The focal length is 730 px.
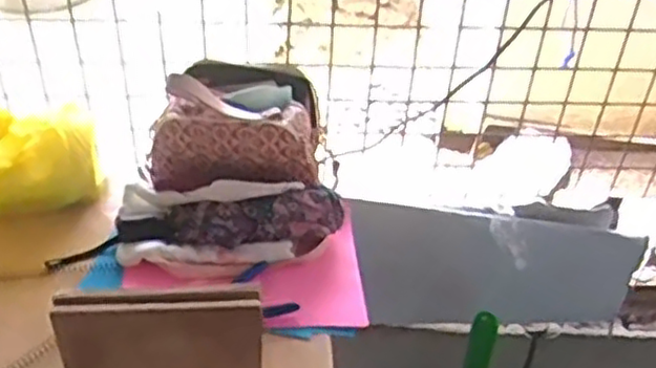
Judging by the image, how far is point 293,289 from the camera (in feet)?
2.84

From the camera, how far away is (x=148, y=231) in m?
0.94

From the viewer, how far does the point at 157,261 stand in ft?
2.91

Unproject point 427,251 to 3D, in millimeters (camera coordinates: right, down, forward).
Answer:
(167, 113, 1235)

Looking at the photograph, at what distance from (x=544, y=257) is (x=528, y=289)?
0.09 meters

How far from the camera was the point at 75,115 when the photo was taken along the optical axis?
1.01 metres

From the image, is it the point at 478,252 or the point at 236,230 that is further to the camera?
the point at 478,252

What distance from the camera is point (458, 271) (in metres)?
1.25

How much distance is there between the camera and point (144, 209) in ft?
3.07

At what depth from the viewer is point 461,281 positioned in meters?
1.26

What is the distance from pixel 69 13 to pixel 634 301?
3.774 feet

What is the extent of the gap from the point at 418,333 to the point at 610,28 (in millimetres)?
622

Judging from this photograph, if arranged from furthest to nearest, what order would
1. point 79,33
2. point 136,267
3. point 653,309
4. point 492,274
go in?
point 653,309 > point 492,274 > point 79,33 > point 136,267

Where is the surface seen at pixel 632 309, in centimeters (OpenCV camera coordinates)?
(57.3, 23.8, 140.2)

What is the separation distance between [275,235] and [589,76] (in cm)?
55.3

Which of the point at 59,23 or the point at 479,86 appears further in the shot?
the point at 479,86

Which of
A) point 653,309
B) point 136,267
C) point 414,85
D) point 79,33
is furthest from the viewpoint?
point 653,309

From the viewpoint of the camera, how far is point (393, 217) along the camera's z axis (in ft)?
3.96

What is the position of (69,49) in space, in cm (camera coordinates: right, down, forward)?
(-35.6, -18.5, 99.8)

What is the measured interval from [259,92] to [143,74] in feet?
0.59

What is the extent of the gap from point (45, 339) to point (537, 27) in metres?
0.74

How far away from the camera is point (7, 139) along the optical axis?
2.779 feet

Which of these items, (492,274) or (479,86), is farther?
(492,274)
